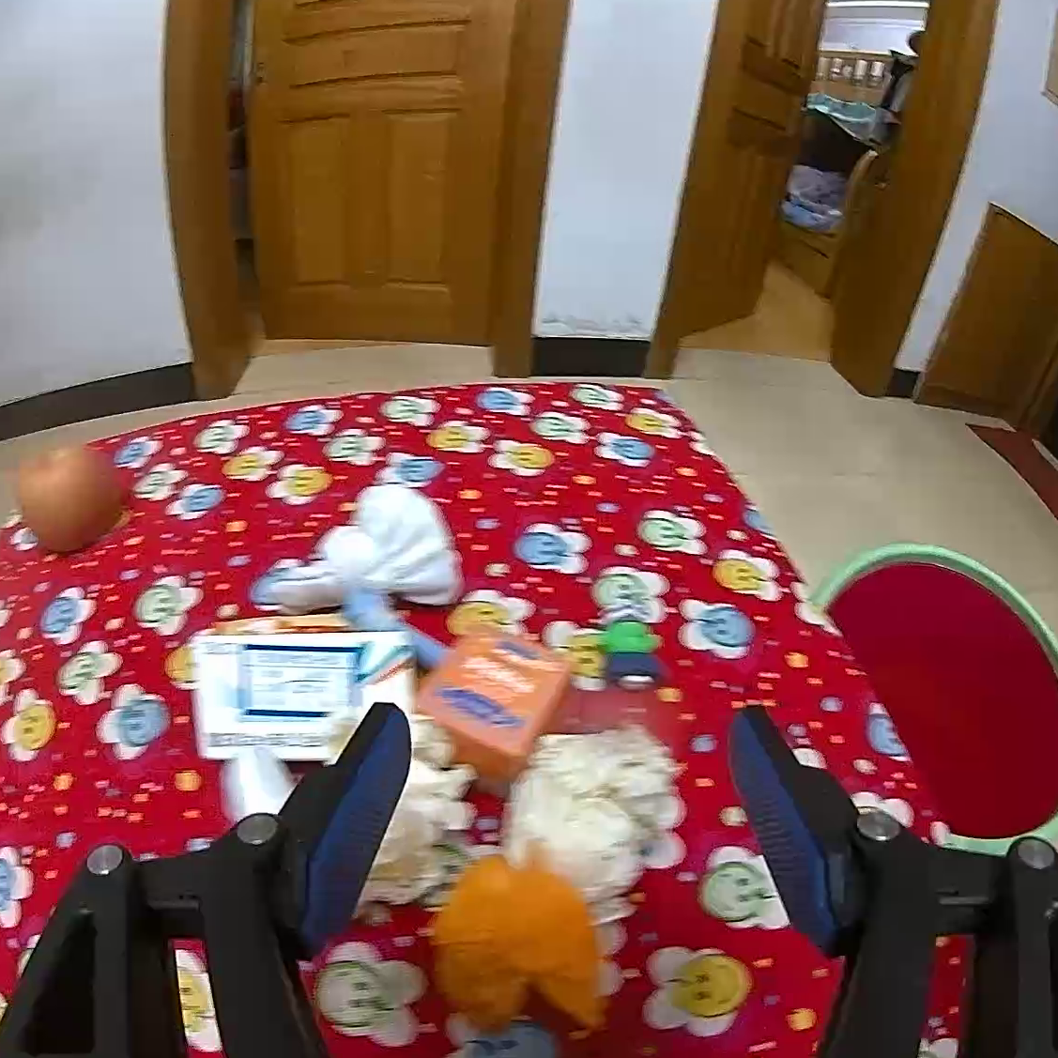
Of the orange carton and the white tissue near (595, 808), which one is farther from the camera?
Answer: The orange carton, it's more distant.
check: width of the orange carton < 0.09m? (yes/no)
Answer: yes
How far off is the orange carton near (497, 689) from the white tissue near (595, 808)?
Answer: It comes to 0.055m.
